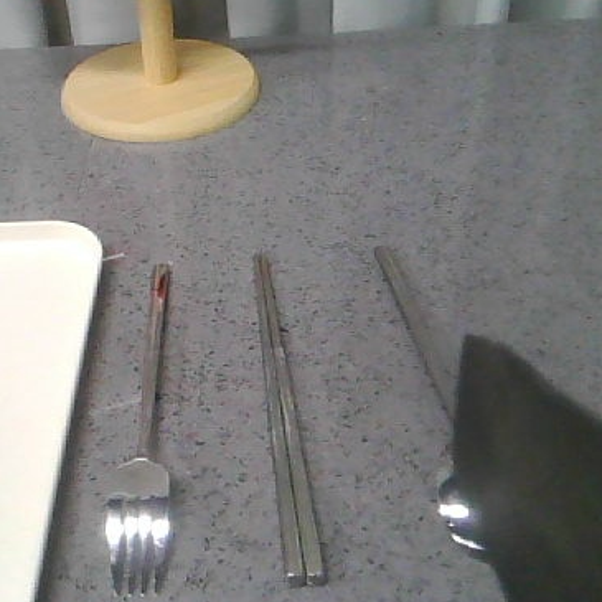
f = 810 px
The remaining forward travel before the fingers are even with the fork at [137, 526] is 6 inches.
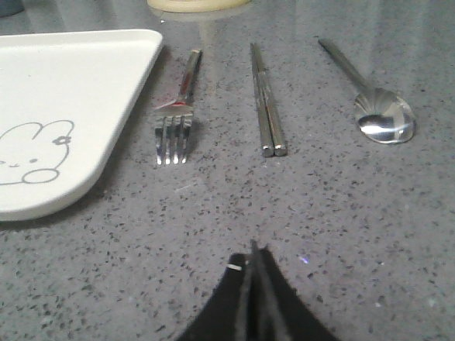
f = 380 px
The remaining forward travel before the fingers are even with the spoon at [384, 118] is 6 inches.
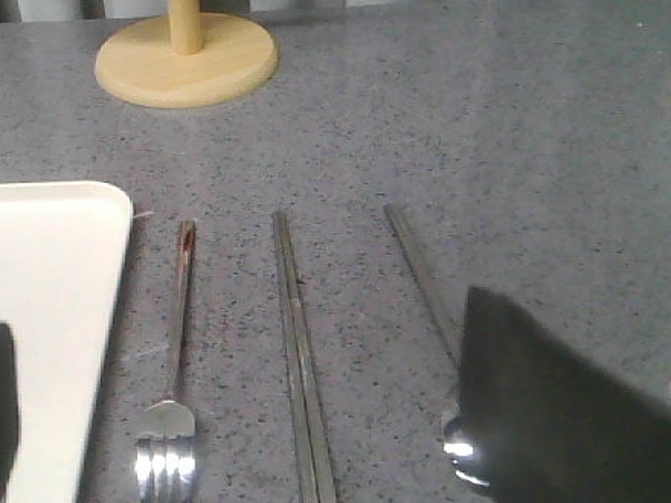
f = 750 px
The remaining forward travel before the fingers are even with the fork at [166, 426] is 7 inches.
